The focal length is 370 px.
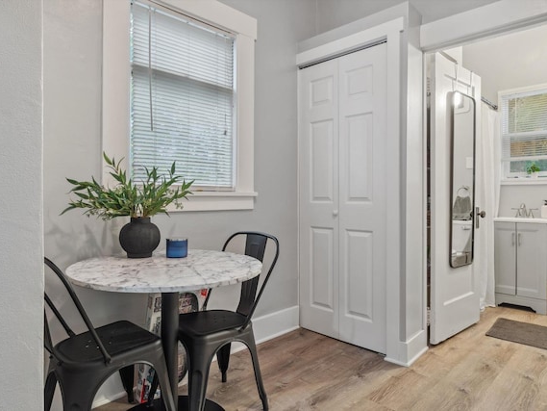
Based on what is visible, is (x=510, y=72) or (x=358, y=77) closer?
(x=358, y=77)

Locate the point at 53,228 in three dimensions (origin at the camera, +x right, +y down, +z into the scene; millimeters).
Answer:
(-1062, 112, 1828)

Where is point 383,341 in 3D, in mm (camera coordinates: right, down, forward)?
(751, 928, 2552)

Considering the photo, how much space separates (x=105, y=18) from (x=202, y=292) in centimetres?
156

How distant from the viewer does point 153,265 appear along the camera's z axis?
5.56ft

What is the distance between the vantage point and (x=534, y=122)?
4084 mm

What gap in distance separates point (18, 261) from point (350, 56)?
2.51m

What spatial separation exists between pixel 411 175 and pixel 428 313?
107cm

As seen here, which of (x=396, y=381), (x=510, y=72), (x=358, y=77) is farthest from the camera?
(x=510, y=72)

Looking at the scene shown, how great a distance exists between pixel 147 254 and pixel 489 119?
358 centimetres

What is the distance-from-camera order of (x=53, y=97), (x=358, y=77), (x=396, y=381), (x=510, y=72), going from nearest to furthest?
(x=53, y=97), (x=396, y=381), (x=358, y=77), (x=510, y=72)

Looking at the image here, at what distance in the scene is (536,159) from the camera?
4053mm

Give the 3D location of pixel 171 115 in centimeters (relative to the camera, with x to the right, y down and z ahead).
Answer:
(-63, -55, 232)

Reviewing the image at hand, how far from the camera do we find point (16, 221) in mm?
832

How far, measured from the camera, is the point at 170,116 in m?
2.32

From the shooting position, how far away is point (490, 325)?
10.5ft

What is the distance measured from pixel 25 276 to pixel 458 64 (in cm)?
333

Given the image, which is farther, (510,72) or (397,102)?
(510,72)

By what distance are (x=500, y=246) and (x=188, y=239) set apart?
3.26 metres

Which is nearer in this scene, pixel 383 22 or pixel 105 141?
pixel 105 141

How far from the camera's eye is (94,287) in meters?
1.39

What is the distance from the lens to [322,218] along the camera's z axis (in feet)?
9.65

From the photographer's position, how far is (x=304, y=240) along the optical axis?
121 inches
